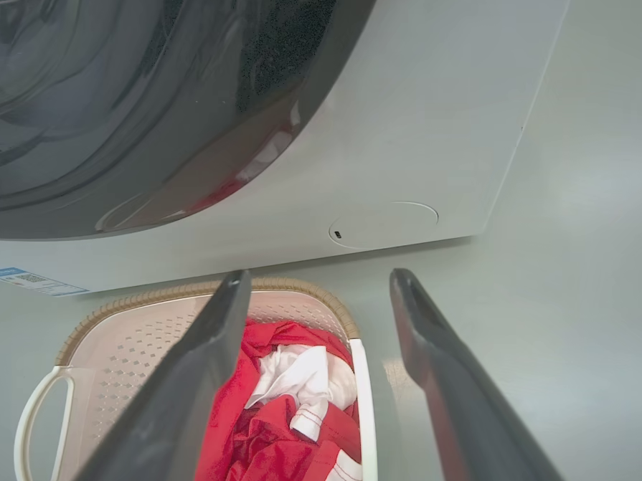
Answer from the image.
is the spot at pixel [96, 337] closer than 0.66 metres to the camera yes
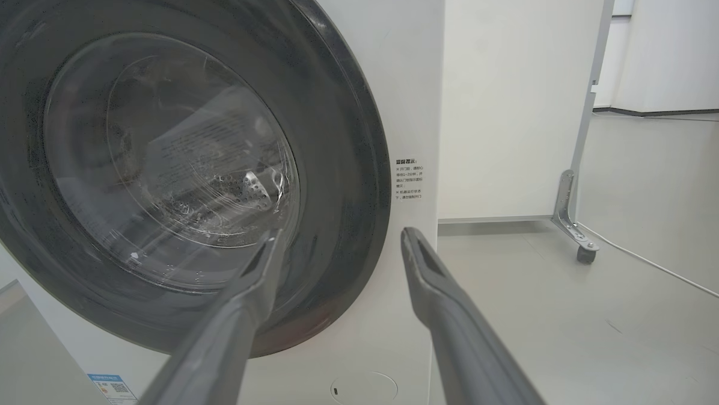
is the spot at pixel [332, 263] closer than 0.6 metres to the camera yes
